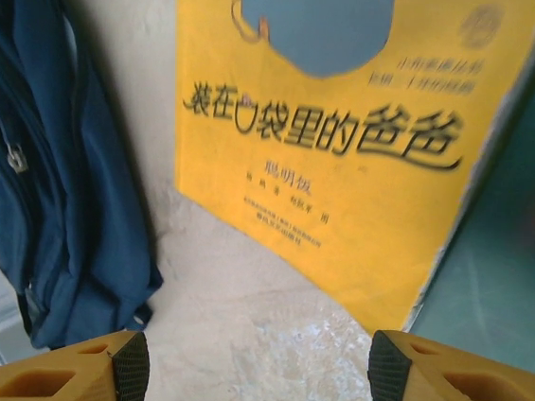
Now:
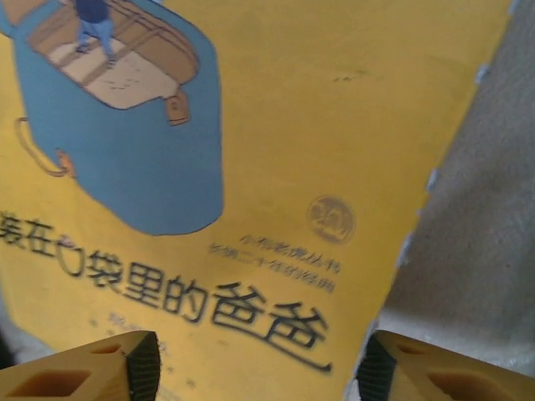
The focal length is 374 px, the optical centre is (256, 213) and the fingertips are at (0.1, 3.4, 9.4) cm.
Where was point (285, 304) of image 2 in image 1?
[427, 117]
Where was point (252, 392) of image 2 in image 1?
[380, 213]
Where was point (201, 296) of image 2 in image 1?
[352, 127]
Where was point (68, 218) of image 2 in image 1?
[253, 79]
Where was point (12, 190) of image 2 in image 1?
[213, 63]
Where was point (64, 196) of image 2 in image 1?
[255, 59]
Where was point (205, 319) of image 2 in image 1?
[351, 149]
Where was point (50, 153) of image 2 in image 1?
[253, 22]
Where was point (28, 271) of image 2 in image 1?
[205, 137]
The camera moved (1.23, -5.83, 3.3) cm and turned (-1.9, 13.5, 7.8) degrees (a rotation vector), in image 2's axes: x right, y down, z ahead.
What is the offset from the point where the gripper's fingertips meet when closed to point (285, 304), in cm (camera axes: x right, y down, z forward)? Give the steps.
Match in image 1: (427, 117)
Lens distortion: small
Corrected for the turn = (427, 117) rotated by (1.9, -13.5, -7.8) degrees = (316, 96)
Parallax in y = 96 - 304 = -208 px
Pixels from centre = 96 - 213 = -117 px
Depth = (focal length * move down - pixels from centre * move ahead) / parallax = (374 * (-5.83) - (-117) * 3.3) / (-208) = (-2180.42 - (-386.1)) / (-208) = -1794.32 / (-208) = 8.6 cm
Right of the camera = (x - centre x) * depth / focal length = (285 - 256) * 8.6 / 374 = 0.7 cm
Down from the camera = (y - centre y) * depth / focal length = (304 - 213) * 8.6 / 374 = 2.1 cm
Offset = (right, down, depth) - fingertips = (0.7, 2.1, 8.6) - (0.1, 3.4, 9.4) = (0.6, -1.3, -0.8) cm
If I closed now, would that point be between the fingertips? maybe
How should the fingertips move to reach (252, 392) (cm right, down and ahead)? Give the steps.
Match in image 1: (380, 213)
Lens distortion: small
Corrected for the turn = (380, 213) rotated by (1.9, -13.5, -7.8) degrees = (286, 191)
Parallax in y = 191 - 392 = -201 px
Pixels from centre = 191 - 213 = -22 px
Depth = (focal length * move down - pixels from centre * move ahead) / parallax = (374 * (-5.83) - (-22) * 3.3) / (-201) = (-2180.42 - (-72.6)) / (-201) = -2107.82 / (-201) = 10.5 cm
Right of the camera = (x - centre x) * depth / focal length = (252 - 256) * 10.5 / 374 = -0.1 cm
Down from the camera = (y - centre y) * depth / focal length = (392 - 213) * 10.5 / 374 = 5.0 cm
Offset = (right, down, depth) - fingertips = (-0.1, 5.0, 10.5) - (0.1, 3.4, 9.4) = (-0.2, 1.6, 1.1) cm
If I closed now, would that point be between the fingertips? no
